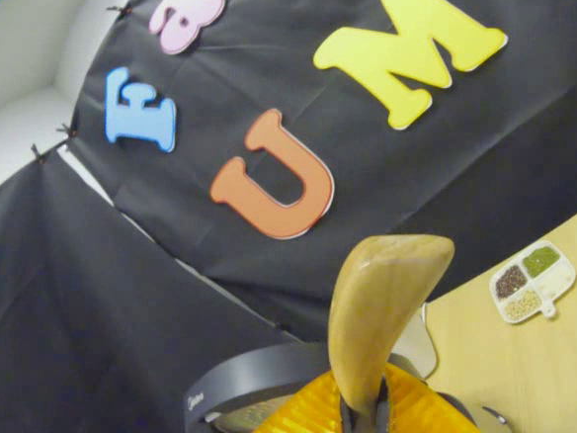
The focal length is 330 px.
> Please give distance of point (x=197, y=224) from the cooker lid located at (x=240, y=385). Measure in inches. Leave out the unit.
29.3
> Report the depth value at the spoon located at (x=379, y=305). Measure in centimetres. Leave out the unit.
8.9
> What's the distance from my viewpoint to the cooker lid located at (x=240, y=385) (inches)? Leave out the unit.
7.5
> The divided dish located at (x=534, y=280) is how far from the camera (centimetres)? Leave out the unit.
43.3
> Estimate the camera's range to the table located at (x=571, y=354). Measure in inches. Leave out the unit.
10.7
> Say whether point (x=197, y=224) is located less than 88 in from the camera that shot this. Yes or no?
Yes
